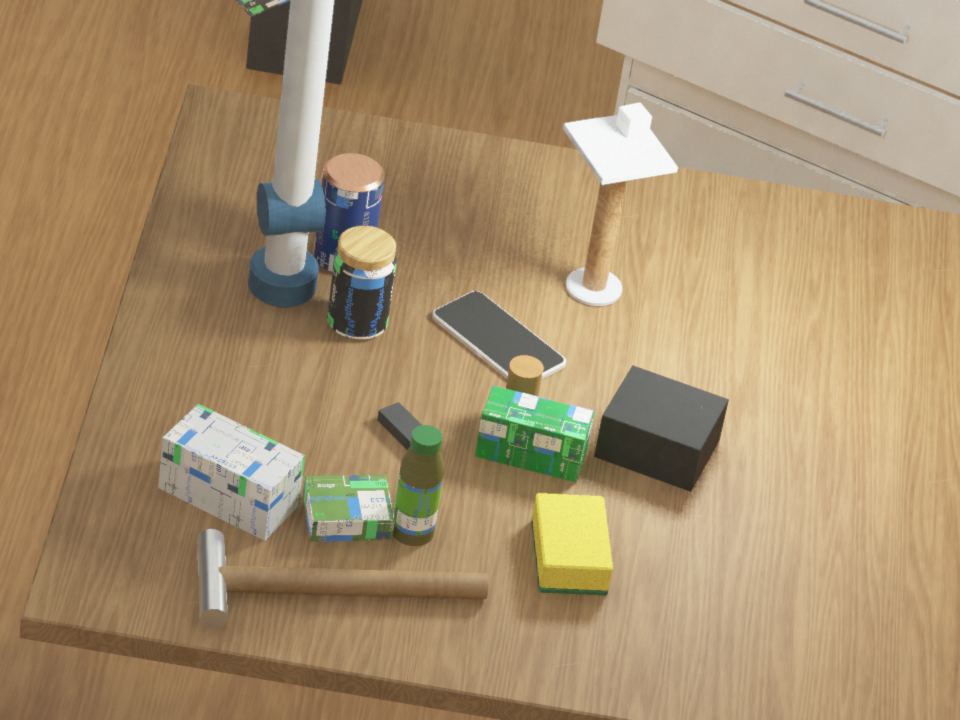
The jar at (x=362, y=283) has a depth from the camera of 11.8 ft.
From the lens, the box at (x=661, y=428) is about 11.5 ft away.
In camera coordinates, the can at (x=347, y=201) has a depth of 12.0 ft.
